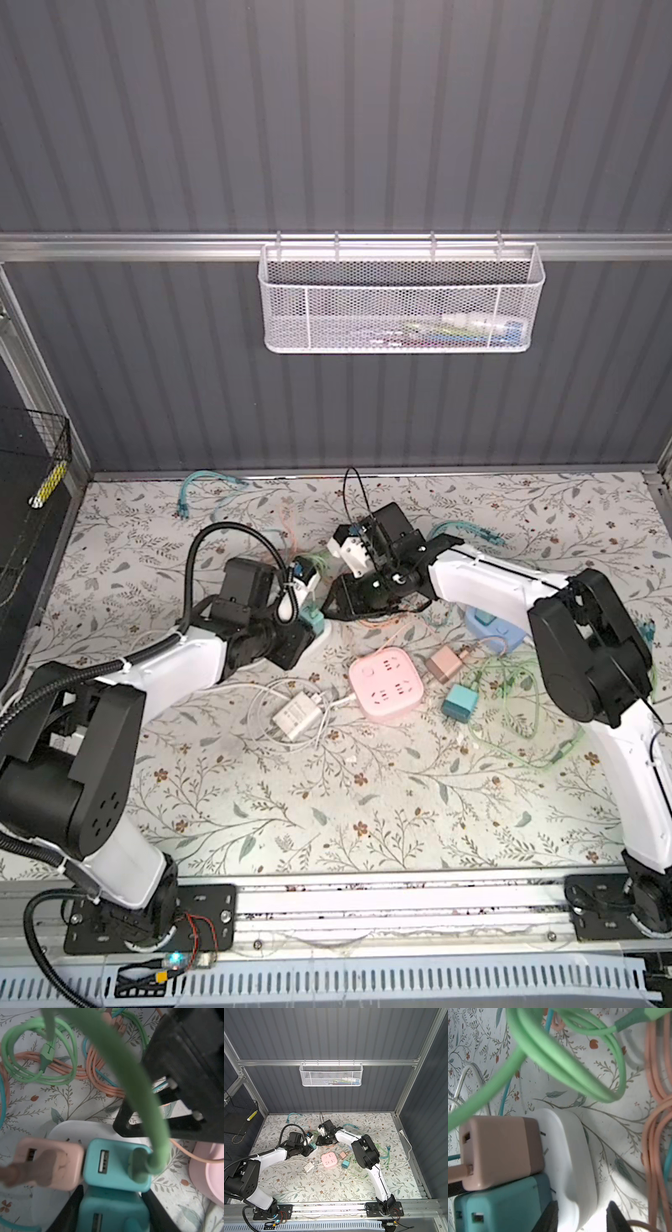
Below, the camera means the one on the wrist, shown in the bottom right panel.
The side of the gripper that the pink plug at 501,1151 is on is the left.
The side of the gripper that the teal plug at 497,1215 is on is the left.
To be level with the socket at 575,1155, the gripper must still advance 2.9 cm.
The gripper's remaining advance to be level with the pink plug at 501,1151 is 1.5 cm.
